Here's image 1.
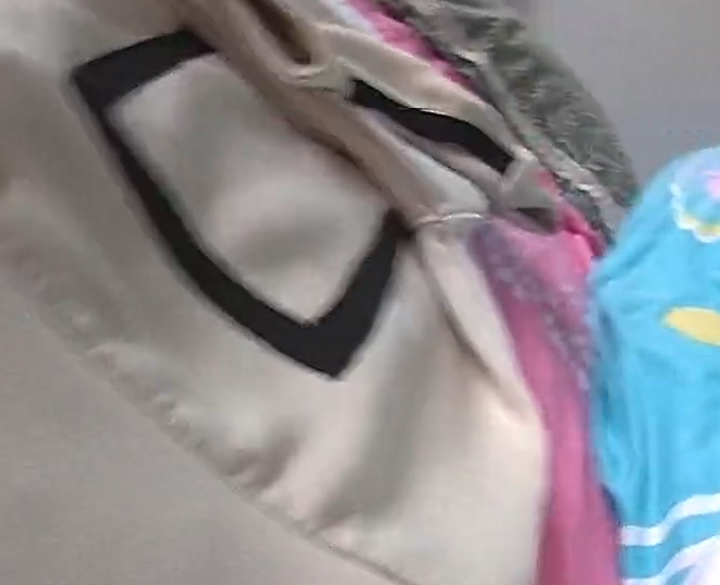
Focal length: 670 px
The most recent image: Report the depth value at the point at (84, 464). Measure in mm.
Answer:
89 mm
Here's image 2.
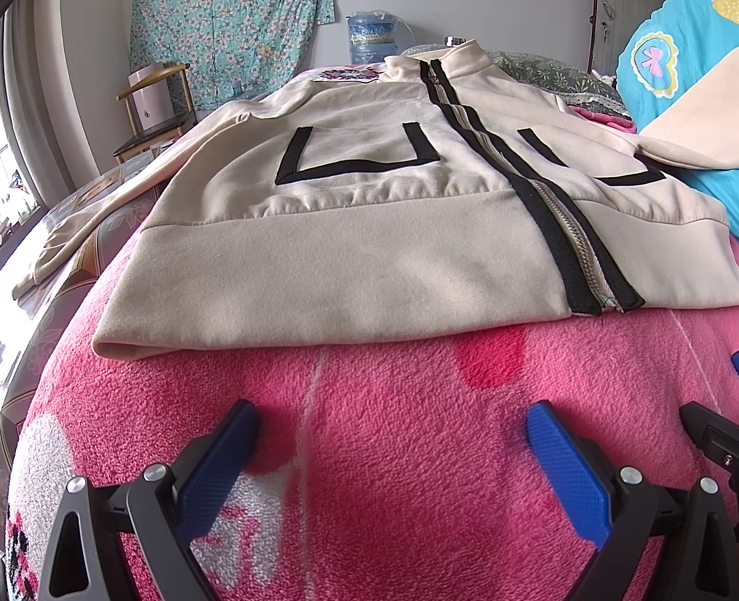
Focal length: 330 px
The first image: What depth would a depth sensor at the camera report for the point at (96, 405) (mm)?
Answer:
98 mm
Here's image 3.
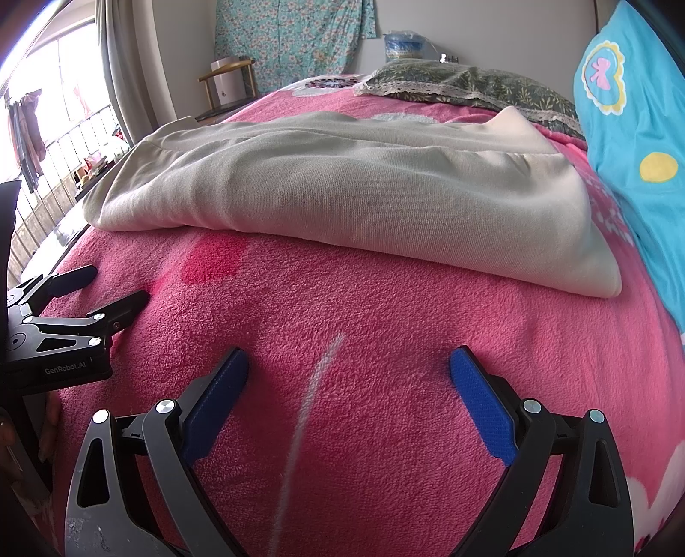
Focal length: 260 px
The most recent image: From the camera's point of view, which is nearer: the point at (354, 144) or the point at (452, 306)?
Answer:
The point at (452, 306)
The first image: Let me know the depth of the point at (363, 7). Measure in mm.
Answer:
505 mm
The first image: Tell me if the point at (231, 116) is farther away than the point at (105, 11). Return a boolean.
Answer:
True
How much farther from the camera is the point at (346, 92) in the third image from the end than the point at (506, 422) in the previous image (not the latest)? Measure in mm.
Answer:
129 mm
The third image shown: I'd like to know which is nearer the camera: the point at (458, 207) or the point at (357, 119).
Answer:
The point at (458, 207)
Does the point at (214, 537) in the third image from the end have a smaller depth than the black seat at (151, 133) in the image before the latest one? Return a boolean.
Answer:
True
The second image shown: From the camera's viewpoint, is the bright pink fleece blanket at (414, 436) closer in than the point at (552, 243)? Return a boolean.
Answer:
True
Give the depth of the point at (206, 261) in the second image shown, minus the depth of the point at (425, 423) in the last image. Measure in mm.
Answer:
44 mm
